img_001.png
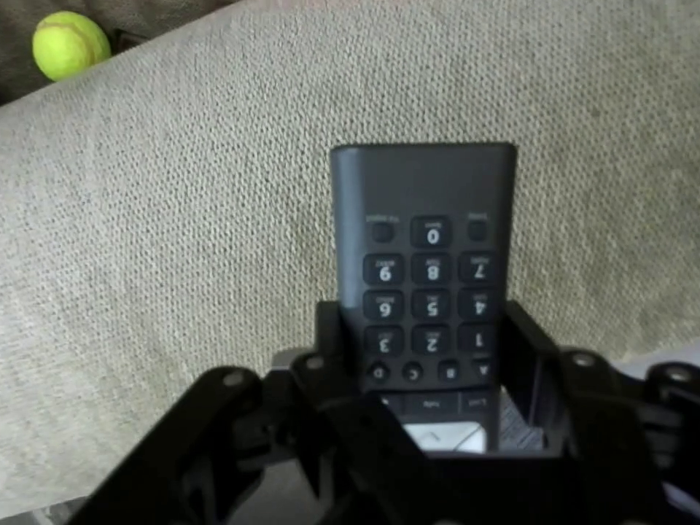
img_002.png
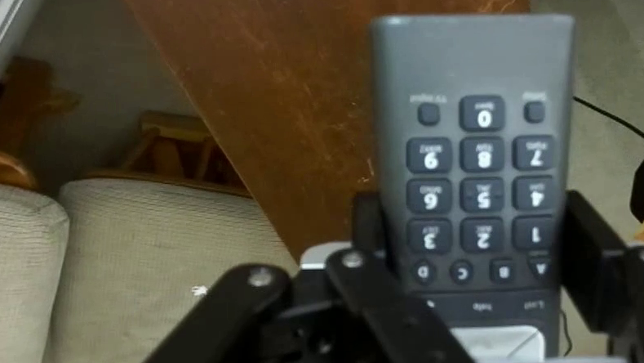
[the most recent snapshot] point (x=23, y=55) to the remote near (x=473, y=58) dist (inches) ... 47.3
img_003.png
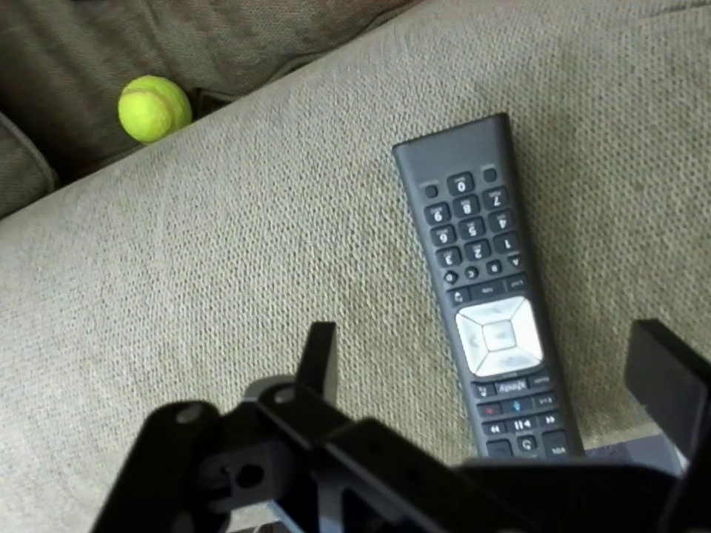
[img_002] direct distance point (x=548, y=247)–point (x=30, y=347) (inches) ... 39.1
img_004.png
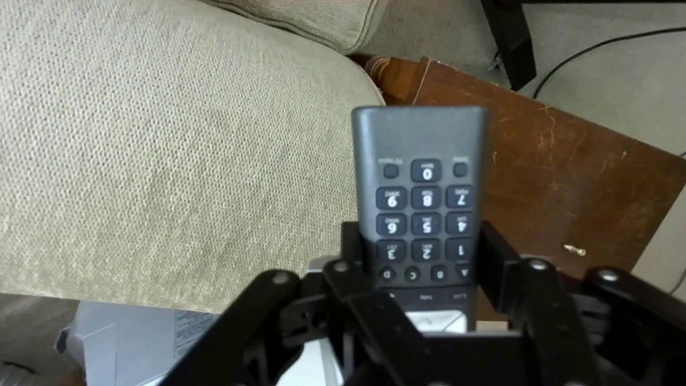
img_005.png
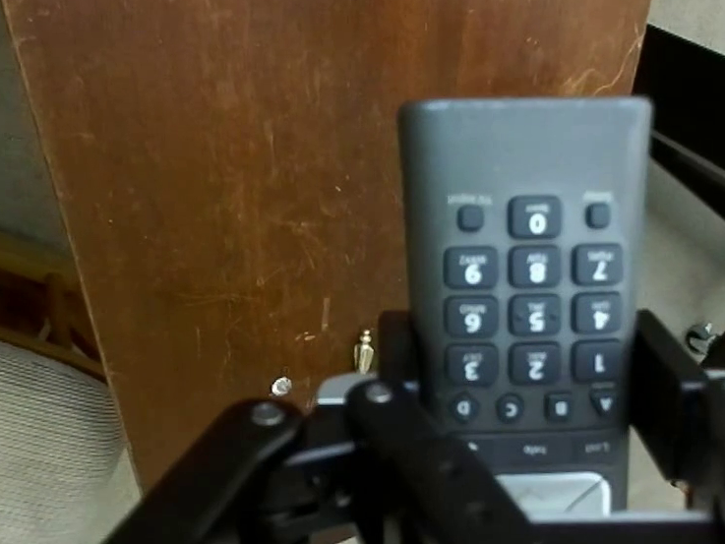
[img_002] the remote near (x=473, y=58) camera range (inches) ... 5.3
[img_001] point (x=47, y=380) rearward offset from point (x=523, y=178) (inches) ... 1.5
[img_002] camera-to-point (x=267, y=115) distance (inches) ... 26.4
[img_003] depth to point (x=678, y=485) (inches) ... 3.1
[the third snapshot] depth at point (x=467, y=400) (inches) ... 9.8
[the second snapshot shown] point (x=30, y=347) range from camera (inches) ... 38.1
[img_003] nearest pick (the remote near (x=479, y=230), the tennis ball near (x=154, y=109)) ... remote
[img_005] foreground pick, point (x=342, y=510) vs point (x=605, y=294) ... point (x=342, y=510)
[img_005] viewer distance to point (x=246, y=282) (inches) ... 18.2
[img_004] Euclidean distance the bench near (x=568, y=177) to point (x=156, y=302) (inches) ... 24.5
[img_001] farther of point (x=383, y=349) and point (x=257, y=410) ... point (x=383, y=349)
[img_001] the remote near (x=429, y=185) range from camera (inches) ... 5.6
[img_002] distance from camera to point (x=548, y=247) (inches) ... 5.7
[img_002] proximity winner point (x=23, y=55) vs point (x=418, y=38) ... point (x=418, y=38)
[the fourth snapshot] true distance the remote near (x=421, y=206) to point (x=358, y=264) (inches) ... 1.3
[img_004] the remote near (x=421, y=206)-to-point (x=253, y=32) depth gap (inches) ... 10.3
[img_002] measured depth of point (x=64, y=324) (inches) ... 42.4
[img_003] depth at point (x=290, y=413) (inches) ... 4.3
